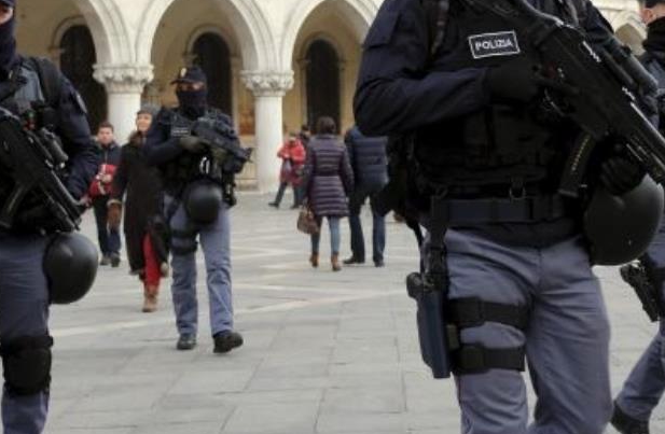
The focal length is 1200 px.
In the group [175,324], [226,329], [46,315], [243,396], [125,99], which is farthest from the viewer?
[125,99]

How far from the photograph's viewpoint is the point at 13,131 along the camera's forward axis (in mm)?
4137

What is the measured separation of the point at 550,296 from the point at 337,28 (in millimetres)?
29042

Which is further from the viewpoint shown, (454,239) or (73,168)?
(73,168)

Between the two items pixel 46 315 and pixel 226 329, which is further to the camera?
pixel 226 329

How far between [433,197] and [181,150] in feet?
14.3

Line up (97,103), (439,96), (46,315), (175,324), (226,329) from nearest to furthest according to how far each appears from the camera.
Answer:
(439,96) < (46,315) < (226,329) < (175,324) < (97,103)

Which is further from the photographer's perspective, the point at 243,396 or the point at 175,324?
the point at 175,324

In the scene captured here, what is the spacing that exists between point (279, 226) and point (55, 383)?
39.9 ft

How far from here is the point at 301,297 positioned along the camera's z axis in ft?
33.7

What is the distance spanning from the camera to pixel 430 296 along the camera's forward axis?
9.84 feet

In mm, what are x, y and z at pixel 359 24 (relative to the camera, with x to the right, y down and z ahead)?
(628, -4510, 28018)

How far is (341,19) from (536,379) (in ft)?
92.0

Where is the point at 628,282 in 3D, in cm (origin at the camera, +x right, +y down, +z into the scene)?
(111, 25, 452)

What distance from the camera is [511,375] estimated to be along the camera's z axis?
295 centimetres

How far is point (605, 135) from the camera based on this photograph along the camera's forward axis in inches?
118

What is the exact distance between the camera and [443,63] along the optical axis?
310 centimetres

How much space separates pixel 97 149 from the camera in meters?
4.75

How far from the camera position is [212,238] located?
736cm

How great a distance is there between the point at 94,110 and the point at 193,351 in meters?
21.1

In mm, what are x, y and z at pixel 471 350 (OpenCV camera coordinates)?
(344, 331, 2963)

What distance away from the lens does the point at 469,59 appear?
3.07 metres

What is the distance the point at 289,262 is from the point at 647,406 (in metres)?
8.95
